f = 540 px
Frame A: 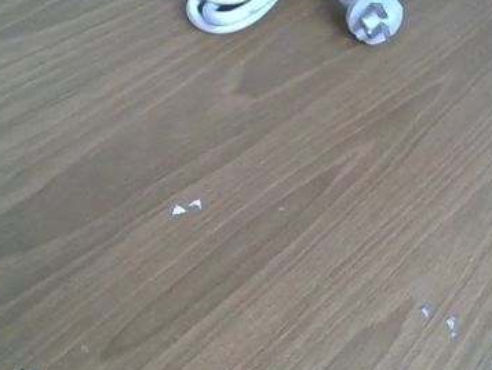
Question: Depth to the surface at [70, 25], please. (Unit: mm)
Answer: Around 302 mm.

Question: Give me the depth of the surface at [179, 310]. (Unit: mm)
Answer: Approximately 243 mm.

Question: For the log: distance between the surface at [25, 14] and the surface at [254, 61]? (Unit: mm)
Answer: About 124 mm, straight-line.

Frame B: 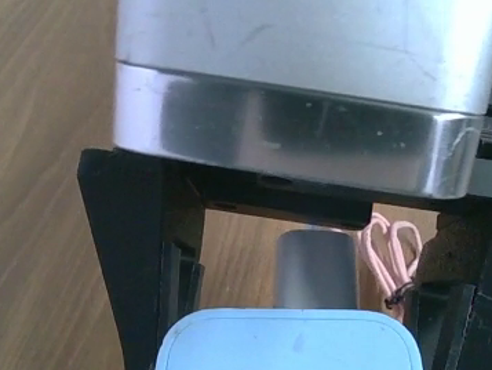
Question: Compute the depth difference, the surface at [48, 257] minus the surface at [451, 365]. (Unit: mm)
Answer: It's 140 mm deeper.

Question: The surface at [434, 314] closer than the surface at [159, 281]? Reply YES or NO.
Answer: NO.

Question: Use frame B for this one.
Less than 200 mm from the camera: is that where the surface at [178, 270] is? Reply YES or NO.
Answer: YES.

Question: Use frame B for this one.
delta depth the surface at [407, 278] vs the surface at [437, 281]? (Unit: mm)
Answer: Roughly 106 mm.

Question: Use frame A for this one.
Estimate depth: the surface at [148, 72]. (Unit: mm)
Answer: Somewhere near 300 mm.

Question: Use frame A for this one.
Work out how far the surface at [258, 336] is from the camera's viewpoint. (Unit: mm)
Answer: I'd say 245 mm.

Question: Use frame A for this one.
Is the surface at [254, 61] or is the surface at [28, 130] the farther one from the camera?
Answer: That's the surface at [254, 61].

